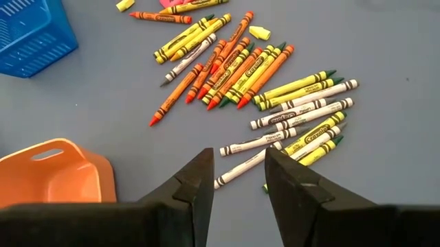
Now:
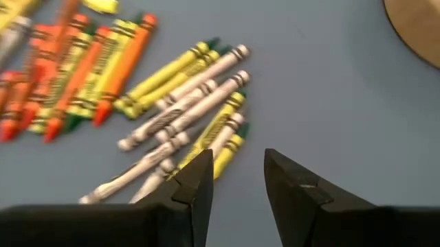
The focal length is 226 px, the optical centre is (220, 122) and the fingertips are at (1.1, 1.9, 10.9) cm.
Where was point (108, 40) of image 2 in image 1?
[260, 57]
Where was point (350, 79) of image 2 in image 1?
out of view
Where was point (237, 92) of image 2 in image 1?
[340, 112]
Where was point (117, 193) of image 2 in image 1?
[241, 152]
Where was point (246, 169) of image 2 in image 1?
[333, 165]
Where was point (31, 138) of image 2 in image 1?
[200, 105]
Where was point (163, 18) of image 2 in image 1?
[297, 49]
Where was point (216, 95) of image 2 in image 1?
[324, 110]
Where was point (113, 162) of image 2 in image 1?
[241, 133]
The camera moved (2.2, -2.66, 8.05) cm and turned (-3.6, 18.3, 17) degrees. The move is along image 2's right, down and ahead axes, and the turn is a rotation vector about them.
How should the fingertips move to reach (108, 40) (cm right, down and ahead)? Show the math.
In image 1: (260, 57)
Lens distortion: small
With the camera's turn undone = (260, 57) rotated by (3.6, -18.3, -17) degrees = (165, 42)
Disparity in x = 165 - 108 = 57 px
Pixels from centre = 165 - 220 = -55 px
Depth = (focal length * move right - pixels from centre * move ahead) / disparity = (226 * 2.2 - (-55) * 8.05) / 57 = (497.2 - (-442.75)) / 57 = 939.95 / 57 = 16.5 cm
Right of the camera ~ -8.3 cm
Down from the camera ~ -6.1 cm
Offset = (right, down, depth) - fingertips = (-8.3, -6.1, 16.5) - (1.1, 1.9, 10.9) = (-9.4, -8.0, 5.6) cm
Between the fingers? no
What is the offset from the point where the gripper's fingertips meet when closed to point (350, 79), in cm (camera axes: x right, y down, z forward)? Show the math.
In image 1: out of view, so can't triangulate
Depth by eye ~ 17.2 cm
Right of the camera = (x - centre x) * depth / focal length = (350 - 220) * 17.2 / 226 = 9.9 cm
Down from the camera = (y - centre y) * depth / focal length = (79 - 122) * 17.2 / 226 = -3.3 cm
Offset = (right, down, depth) - fingertips = (9.9, -3.3, 17.2) - (1.1, 1.9, 10.9) = (8.8, -5.2, 6.3) cm
Between the fingers? no
